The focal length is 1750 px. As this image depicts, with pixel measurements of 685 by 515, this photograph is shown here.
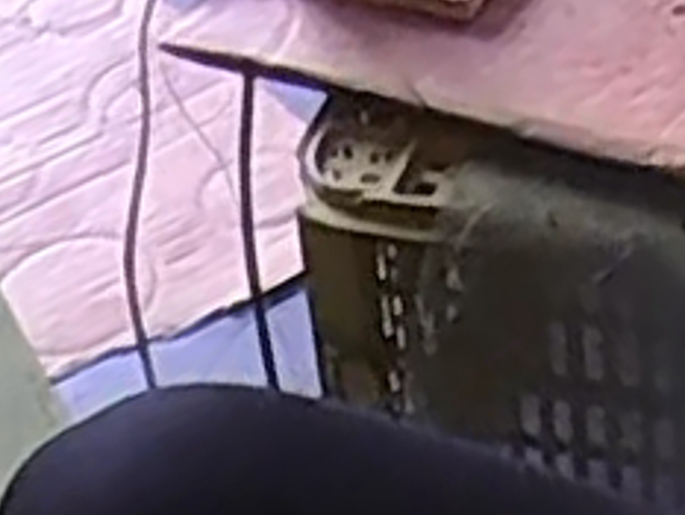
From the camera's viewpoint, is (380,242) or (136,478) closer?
(136,478)

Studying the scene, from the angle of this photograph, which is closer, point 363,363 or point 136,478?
point 136,478

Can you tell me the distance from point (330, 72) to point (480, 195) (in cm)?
11.2

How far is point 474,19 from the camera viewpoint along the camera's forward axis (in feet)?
2.786

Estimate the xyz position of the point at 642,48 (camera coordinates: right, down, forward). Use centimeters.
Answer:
(14.3, -9.9, 82.3)

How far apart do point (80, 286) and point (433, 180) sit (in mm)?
484

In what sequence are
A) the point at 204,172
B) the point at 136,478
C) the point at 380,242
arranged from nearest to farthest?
the point at 136,478 → the point at 380,242 → the point at 204,172

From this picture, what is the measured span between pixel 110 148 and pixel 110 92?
74mm

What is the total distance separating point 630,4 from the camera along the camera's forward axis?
2.787ft

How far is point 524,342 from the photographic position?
32.39 inches

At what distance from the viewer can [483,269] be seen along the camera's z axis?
2.606 ft

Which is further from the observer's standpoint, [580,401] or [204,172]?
[204,172]

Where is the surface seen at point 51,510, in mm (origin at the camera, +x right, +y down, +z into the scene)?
(-82, 71, 504)

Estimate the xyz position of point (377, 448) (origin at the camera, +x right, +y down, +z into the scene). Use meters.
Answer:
(0.010, 0.054, 0.501)

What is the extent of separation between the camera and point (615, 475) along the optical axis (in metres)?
0.858

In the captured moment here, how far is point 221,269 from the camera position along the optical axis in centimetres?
122.9

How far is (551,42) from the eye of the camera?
83.2 cm

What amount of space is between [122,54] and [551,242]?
73.1cm

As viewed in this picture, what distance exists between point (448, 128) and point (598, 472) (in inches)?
7.37

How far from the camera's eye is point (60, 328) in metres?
1.204

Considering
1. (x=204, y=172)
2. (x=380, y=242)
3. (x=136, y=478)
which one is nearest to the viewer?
(x=136, y=478)

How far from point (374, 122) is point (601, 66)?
0.365 feet

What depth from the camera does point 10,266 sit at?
1259 millimetres
